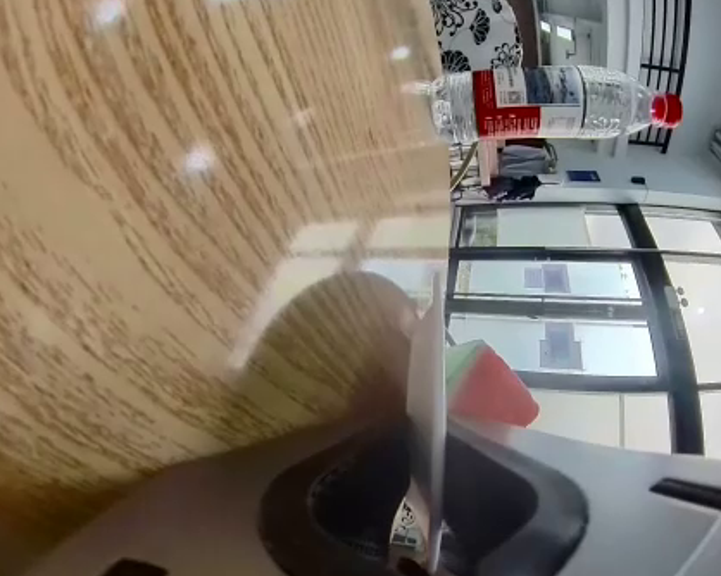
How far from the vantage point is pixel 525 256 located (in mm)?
2583

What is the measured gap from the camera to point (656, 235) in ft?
5.97

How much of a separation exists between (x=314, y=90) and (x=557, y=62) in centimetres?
610.0

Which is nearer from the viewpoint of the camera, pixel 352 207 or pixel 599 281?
pixel 352 207

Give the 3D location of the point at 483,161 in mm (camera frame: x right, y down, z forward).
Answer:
(1251, -1354, 2351)

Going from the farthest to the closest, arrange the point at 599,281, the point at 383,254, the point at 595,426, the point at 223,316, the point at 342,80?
the point at 599,281 → the point at 595,426 → the point at 383,254 → the point at 342,80 → the point at 223,316

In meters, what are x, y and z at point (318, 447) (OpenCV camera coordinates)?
(-0.015, 0.051, 0.077)

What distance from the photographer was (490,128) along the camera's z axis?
0.17m

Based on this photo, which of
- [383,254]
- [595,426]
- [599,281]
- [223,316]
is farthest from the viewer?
[599,281]

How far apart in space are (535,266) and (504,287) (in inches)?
17.79

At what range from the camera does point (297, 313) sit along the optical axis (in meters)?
0.07

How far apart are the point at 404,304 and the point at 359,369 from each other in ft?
0.18

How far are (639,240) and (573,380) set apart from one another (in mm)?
1923

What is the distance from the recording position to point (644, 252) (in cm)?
181.9

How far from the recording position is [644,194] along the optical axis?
1.91 metres

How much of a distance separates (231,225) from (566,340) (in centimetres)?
275.0

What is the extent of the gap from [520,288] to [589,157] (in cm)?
237.5

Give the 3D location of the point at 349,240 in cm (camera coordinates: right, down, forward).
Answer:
(-0.4, -1.7, 9.2)

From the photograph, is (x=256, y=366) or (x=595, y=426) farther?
(x=595, y=426)

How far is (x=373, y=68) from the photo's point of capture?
97mm

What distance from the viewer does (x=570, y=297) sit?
2.10m

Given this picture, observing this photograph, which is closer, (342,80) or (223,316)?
(223,316)

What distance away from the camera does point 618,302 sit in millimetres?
1801
